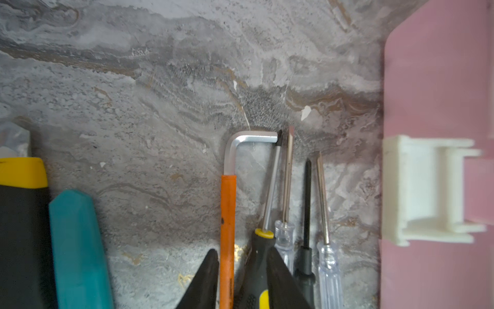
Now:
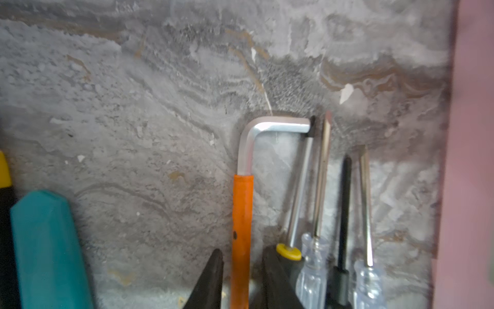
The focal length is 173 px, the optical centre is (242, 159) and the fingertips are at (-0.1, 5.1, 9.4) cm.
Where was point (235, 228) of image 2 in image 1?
[223, 215]
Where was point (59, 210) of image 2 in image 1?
[85, 205]
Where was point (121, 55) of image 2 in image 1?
[135, 87]
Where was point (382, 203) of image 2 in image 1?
[337, 195]
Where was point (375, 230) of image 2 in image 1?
[332, 217]
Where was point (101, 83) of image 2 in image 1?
[120, 107]
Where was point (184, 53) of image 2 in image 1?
[183, 85]
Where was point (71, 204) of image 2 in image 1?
[94, 200]
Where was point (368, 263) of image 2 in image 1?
[326, 242]
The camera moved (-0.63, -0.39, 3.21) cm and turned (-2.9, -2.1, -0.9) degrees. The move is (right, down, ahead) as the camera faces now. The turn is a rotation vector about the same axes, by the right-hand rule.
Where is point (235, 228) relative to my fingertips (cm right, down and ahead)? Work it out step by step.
Same point in image 1: (223, 215)
Lens distortion: small
Without the rotation = (223, 215) rotated by (2.9, 2.1, 0.9) degrees = (229, 205)
Parallax in y = 205 - 228 = -23 px
Pixels from centre = 205 - 159 = 46 px
Depth = (focal length × move down - pixels from centre × move ahead) / parallax = (173 × (-0.39) - 46 × 3.21) / (-23) = (-67.47 - 147.66) / (-23) = -215.13 / (-23) = 9.4 cm
Right of the camera ≈ -0.3 cm
Down from the camera ≈ 3.5 cm
From the fingertips = (right, down, depth) - fingertips = (-0.3, 3.5, 9.4) - (-0.1, 5.1, 9.4) = (-0.2, -1.6, 0.0) cm
Would closing now pinch that exact spot? maybe
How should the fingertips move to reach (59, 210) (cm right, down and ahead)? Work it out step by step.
Same point in image 1: (85, 205)
Lens distortion: small
Without the rotation = (85, 205) rotated by (2.9, 2.1, 0.9) degrees = (97, 192)
Parallax in x = 97 - 59 = 38 px
Pixels from centre = 97 - 242 = -145 px
Depth = (focal length × move right - pixels from centre × move ahead) / parallax = (173 × (-0.63) - (-145) × 3.21) / 38 = (-108.99 - (-465.45)) / 38 = 356.46 / 38 = 9.4 cm
Right of the camera ≈ -9.9 cm
Down from the camera ≈ 2.6 cm
From the fingertips = (right, down, depth) - fingertips = (-9.9, 2.6, 9.4) - (-0.1, 5.1, 9.4) = (-9.8, -2.5, 0.0) cm
Would closing now pinch that exact spot? no
